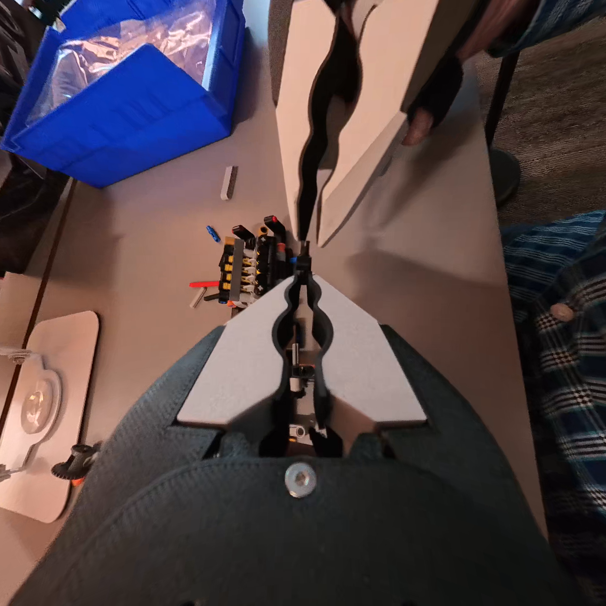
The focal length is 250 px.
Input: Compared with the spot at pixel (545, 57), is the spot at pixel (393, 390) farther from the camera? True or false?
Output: False
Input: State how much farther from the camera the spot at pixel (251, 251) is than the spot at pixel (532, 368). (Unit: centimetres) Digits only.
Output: 6.8
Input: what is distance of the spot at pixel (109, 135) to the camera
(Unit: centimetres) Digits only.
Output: 29.2
